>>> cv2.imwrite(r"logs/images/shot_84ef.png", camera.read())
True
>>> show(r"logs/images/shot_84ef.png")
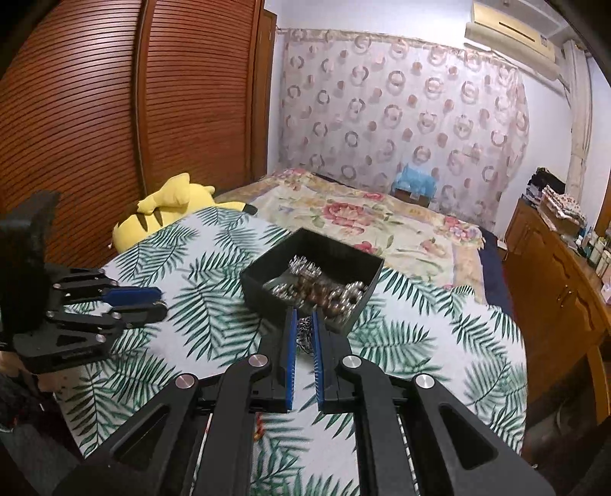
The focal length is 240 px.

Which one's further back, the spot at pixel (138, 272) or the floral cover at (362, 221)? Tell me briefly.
Probably the floral cover at (362, 221).
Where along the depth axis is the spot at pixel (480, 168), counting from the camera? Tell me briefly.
Roughly 4.7 feet from the viewpoint.
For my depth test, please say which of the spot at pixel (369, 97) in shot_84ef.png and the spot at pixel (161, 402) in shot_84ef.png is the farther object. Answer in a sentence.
The spot at pixel (369, 97) in shot_84ef.png is the farther one.
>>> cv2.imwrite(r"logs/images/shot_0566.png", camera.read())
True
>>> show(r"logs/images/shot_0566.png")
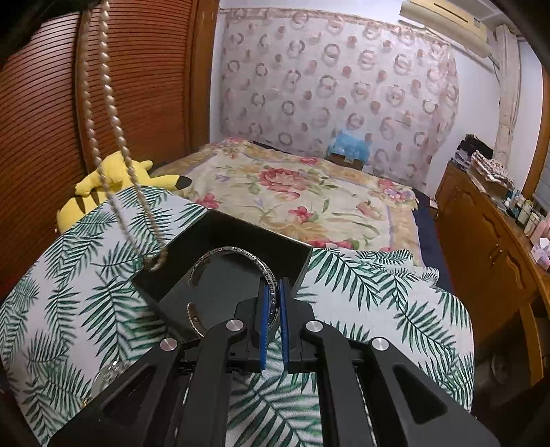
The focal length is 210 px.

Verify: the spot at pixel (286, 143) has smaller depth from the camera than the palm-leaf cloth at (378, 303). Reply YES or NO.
NO
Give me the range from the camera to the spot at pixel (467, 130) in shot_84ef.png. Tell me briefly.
Somewhere near 4.5 feet.
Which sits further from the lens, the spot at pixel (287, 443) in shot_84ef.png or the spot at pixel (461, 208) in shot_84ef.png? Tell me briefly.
The spot at pixel (461, 208) in shot_84ef.png.
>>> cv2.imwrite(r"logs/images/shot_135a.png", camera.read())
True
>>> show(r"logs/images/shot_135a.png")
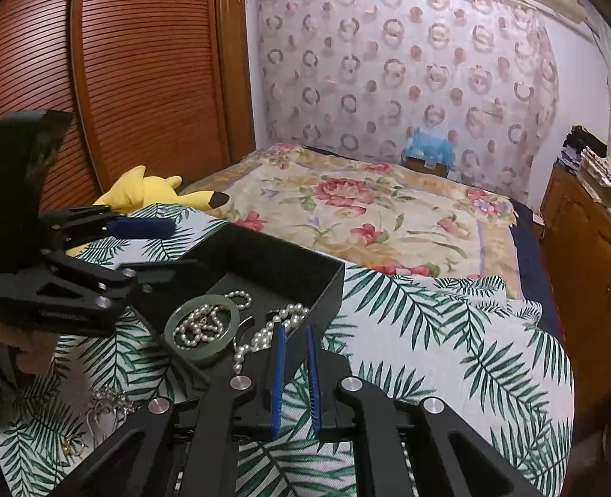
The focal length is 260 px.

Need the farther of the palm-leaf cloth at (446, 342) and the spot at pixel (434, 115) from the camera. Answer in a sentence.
The spot at pixel (434, 115), it's more distant.
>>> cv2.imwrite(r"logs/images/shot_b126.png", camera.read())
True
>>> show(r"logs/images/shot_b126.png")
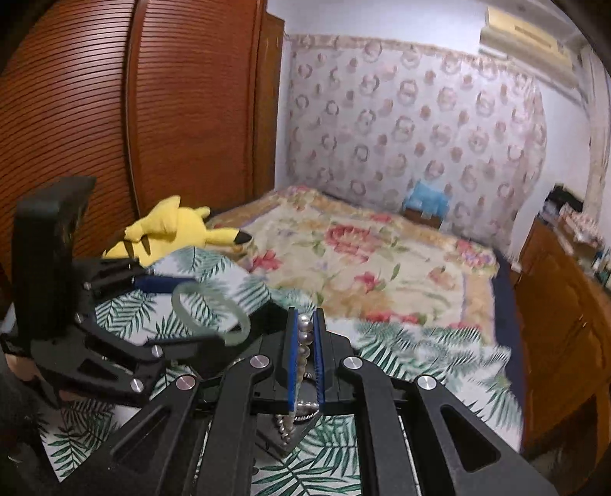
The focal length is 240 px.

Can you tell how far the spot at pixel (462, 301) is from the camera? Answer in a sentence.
Its depth is about 2.5 feet.
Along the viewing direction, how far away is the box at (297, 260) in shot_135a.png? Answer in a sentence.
The box at (297, 260) in shot_135a.png sits about 0.7 feet away.
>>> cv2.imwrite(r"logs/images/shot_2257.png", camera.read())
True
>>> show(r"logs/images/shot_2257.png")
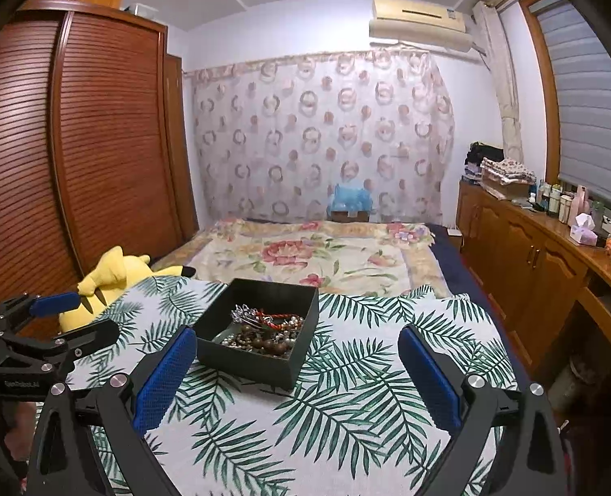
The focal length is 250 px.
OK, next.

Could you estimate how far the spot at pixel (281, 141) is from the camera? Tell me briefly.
Roughly 6.6 feet from the viewpoint.
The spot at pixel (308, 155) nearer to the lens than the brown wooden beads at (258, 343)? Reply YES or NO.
NO
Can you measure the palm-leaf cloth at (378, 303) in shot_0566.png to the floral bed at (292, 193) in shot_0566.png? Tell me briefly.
Estimated: 2.6 feet.
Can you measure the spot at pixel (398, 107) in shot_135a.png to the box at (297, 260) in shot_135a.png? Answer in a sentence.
That's roughly 6.2 feet.
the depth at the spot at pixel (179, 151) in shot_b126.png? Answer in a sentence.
The spot at pixel (179, 151) in shot_b126.png sits about 2.9 feet away.
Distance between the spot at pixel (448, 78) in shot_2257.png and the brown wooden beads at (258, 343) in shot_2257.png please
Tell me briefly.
About 7.7 feet apart.
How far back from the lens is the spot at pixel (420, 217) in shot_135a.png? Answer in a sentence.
The spot at pixel (420, 217) in shot_135a.png sits about 3.0 feet away.
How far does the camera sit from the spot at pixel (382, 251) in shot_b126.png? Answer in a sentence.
The depth is 3.4 feet.
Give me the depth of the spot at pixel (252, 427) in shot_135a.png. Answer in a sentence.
It's roughly 0.2 feet from the lens.
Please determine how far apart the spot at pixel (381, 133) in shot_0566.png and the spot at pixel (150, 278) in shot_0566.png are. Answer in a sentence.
I get 6.6 feet.
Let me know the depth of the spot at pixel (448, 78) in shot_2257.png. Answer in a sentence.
It's about 4.9 feet away.
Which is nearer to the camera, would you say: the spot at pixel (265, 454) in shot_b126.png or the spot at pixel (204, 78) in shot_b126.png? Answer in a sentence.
The spot at pixel (265, 454) in shot_b126.png is closer to the camera.
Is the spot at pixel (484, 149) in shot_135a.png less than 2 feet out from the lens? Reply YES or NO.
NO
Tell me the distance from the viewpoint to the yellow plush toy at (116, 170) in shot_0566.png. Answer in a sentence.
I'd say 1.7 feet.
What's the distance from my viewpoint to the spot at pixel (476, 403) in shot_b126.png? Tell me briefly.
Approximately 0.6 feet.
